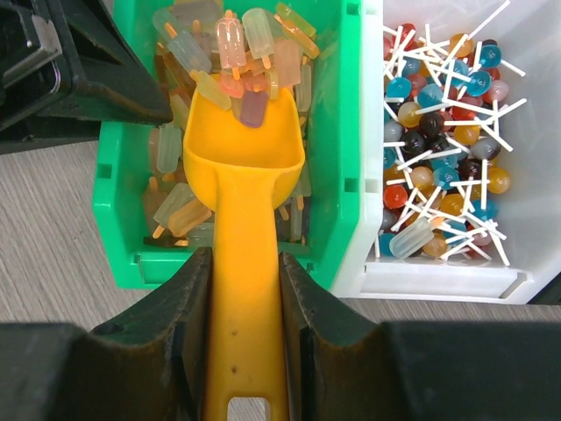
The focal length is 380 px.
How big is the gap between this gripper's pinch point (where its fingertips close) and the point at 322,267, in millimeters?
63

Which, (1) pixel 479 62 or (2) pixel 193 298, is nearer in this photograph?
(2) pixel 193 298

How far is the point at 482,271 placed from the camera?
221mm

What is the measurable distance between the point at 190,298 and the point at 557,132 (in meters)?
0.212

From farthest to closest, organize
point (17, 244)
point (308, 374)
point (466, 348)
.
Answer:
point (17, 244), point (308, 374), point (466, 348)

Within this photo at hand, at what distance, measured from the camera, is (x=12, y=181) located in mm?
231

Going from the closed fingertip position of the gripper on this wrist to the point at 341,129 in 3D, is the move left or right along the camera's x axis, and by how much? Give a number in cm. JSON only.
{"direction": "right", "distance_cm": 4.2}

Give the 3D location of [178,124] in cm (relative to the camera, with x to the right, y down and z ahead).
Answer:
(-6.0, -5.1, 21.9)

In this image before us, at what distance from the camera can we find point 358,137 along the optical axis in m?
0.182

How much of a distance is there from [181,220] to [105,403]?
169 mm

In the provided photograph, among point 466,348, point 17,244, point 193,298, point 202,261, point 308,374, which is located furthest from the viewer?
point 17,244

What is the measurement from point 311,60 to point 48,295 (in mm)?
220

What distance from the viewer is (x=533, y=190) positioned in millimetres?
219

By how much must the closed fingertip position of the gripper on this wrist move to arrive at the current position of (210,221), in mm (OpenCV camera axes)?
(-27, -13, 70)

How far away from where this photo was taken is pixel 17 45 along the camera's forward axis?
0.307 ft

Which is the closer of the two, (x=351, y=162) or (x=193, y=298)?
(x=193, y=298)

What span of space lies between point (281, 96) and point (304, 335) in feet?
0.583

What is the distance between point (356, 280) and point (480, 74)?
14.3 cm

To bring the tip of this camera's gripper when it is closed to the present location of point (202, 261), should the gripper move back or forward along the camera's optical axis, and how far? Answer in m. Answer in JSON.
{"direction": "back", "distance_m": 0.023}

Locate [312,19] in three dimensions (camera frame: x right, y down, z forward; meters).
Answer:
(0.018, -0.112, 0.225)

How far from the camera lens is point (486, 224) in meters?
0.228

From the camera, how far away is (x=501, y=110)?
0.782 feet

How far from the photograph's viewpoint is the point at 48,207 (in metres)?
0.232

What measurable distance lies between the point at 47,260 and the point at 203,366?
0.593 ft

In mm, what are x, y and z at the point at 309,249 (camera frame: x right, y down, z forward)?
(17, 23, 221)

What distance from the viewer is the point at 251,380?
0.320ft

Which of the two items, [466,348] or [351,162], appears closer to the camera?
[466,348]
